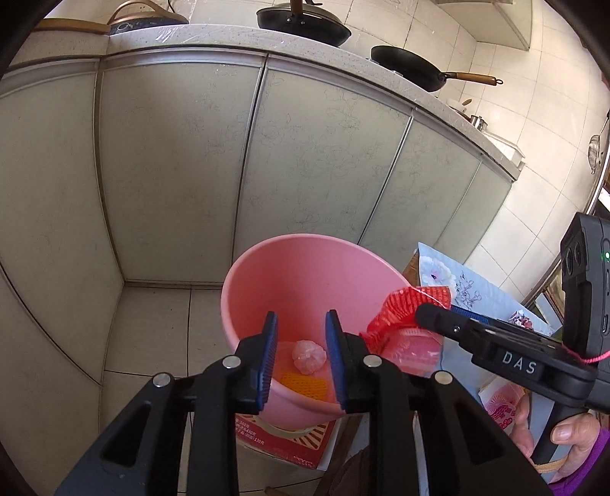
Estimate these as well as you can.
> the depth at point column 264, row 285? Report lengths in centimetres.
30.4 centimetres
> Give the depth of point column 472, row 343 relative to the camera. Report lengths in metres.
0.098 metres
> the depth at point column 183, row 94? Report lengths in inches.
13.7 inches
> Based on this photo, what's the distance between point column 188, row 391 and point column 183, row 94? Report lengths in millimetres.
518 millimetres
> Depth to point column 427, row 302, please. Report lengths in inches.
6.6 inches
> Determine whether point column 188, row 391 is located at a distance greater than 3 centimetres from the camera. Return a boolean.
true
